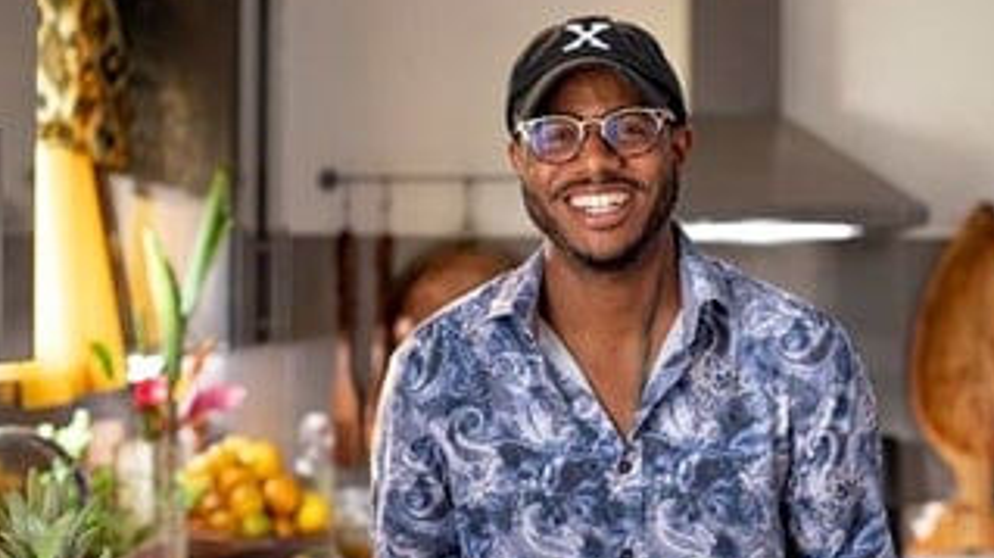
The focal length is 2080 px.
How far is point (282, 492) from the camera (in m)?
3.678
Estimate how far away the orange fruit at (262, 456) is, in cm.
372.7
